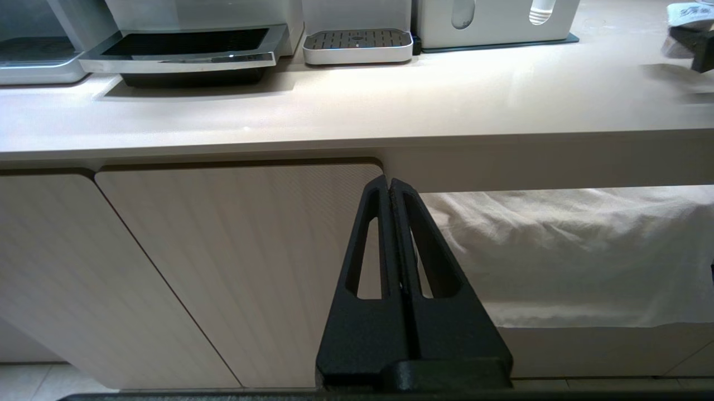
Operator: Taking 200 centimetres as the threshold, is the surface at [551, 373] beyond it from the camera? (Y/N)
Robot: N
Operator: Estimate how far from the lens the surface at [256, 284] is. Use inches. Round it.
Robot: ~27 inches
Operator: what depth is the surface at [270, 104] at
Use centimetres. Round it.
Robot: ~53 centimetres
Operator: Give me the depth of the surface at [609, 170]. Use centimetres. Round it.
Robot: ~49 centimetres
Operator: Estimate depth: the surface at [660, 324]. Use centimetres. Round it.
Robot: ~80 centimetres
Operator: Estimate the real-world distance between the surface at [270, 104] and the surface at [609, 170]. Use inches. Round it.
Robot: ~19 inches
